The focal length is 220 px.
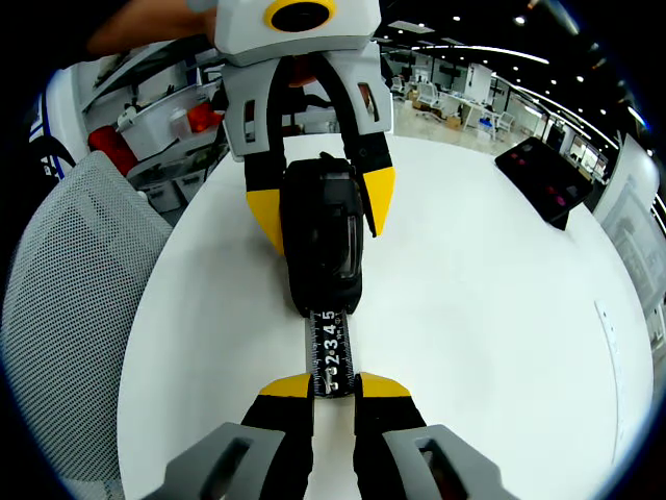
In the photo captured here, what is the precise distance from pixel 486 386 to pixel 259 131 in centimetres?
22.3

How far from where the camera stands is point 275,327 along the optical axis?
149mm

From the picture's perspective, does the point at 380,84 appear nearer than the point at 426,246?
Yes

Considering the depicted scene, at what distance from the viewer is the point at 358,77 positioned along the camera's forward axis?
9.3 centimetres

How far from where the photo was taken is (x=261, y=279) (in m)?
0.175

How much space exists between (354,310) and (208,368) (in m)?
0.113

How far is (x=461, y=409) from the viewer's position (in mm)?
106

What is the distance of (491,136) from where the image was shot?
2.905 meters

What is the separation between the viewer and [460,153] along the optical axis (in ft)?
1.219

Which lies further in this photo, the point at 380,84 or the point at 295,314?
the point at 295,314

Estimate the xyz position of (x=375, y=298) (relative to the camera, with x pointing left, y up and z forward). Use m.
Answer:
(-0.030, -0.025, 0.164)

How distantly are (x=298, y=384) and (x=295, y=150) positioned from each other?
0.374 meters

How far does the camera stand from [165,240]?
0.719 feet

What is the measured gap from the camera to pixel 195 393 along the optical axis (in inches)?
4.42

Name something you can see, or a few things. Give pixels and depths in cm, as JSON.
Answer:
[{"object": "blade", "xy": [331, 349], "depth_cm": 12.5}]

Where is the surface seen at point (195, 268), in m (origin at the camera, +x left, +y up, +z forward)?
(0.137, -0.003, 0.183)

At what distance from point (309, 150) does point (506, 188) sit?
0.361 m

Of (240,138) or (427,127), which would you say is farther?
(427,127)
